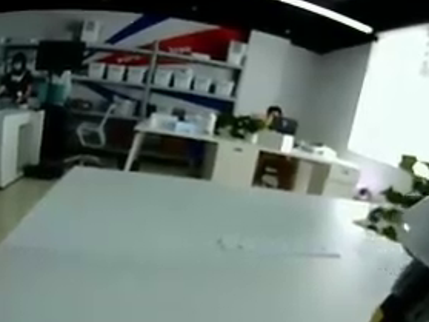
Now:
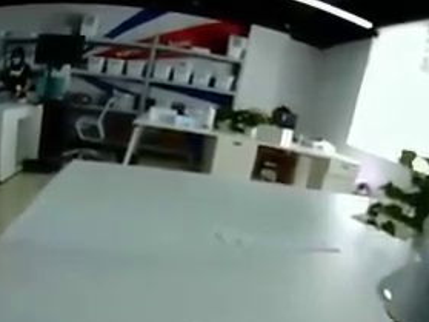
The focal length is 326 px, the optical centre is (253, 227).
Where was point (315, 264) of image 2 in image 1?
[317, 269]
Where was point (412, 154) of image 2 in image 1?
[413, 159]
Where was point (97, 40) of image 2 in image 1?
[98, 46]
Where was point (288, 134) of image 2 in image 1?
[288, 140]
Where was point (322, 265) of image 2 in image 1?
[323, 271]
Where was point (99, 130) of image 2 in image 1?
[100, 136]
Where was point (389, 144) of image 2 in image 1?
[390, 148]
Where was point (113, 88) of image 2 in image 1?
[113, 94]
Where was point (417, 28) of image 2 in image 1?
[416, 32]
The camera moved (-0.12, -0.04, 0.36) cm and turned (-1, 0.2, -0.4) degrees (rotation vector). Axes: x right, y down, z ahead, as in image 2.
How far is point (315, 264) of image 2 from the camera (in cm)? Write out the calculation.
Same point in image 1: (317, 269)
Lens distortion: small
Corrected for the turn = (317, 269) rotated by (1, -0.2, 0.4) degrees = (315, 264)
Disparity in x = 315 - 315 = 0 px, too small to triangulate
Estimated depth ~ 66.7 cm
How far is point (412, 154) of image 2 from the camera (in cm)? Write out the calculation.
Same point in image 1: (413, 159)
Lens distortion: too large to triangulate
Estimated depth ~ 97.1 cm
